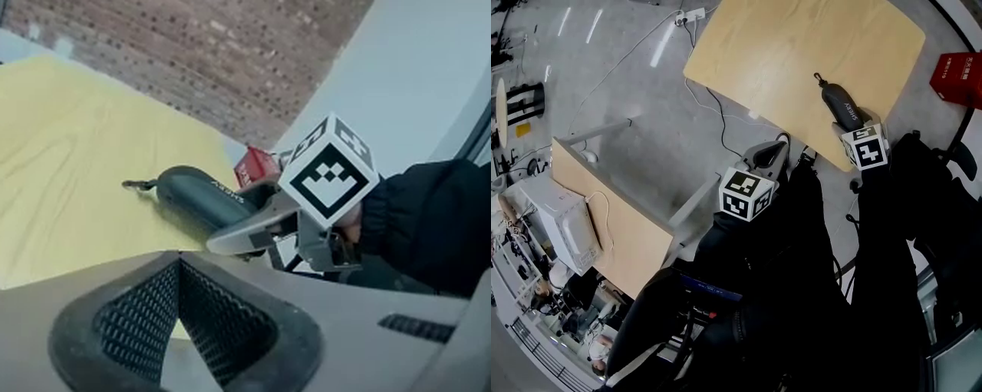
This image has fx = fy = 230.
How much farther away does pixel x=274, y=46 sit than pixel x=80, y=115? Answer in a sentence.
Seen from the camera, pixel x=274, y=46 lies further off than pixel x=80, y=115 by about 115.6 centimeters.

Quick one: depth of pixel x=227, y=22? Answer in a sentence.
Pixel x=227, y=22 sits 127.2 centimeters from the camera.

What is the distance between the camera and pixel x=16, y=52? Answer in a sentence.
Measured from the camera, pixel x=16, y=52 is 88.7 centimeters away.

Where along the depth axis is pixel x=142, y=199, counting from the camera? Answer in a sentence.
The estimated depth of pixel x=142, y=199 from the camera is 29.1 centimeters.

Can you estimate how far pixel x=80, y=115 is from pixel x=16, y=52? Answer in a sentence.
The distance from pixel x=16, y=52 to pixel x=80, y=115 is 176.5 centimeters.

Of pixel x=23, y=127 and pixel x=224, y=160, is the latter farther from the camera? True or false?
true

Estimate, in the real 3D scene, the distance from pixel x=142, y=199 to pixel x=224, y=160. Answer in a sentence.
Measured in 3D, the distance from pixel x=142, y=199 to pixel x=224, y=160 is 29.9 centimeters.

